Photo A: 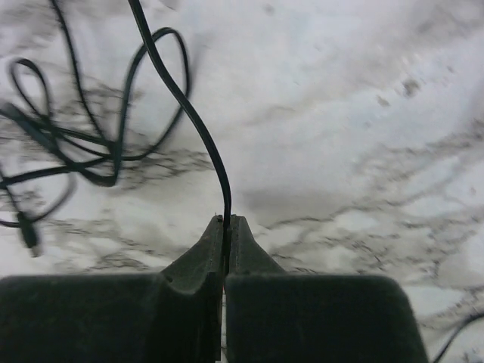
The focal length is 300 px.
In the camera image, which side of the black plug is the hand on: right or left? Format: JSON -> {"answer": "right"}
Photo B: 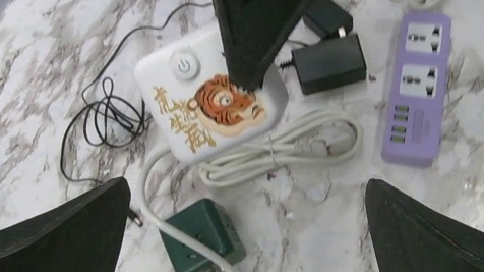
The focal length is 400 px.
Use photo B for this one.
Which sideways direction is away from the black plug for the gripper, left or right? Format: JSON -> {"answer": "left"}
